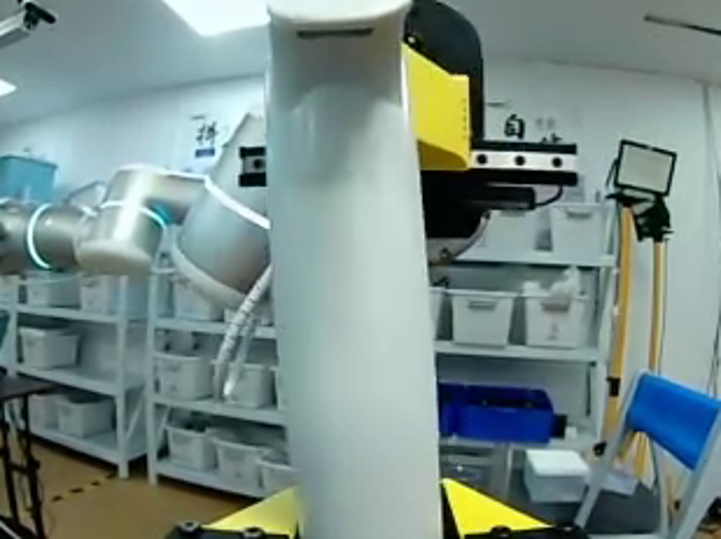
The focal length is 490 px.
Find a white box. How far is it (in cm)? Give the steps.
Location: (481, 313)
Edges: (453, 317), (512, 317)
Span in pixels = 512 - 453 = 59 px
Real span ~ 25.0 cm
Depth = focal length * real span / span in pixels = 490 * 25.0 / 59 = 207.6 cm
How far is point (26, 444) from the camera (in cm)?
139.1
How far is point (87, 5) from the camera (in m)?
2.002
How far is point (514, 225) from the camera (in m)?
2.165
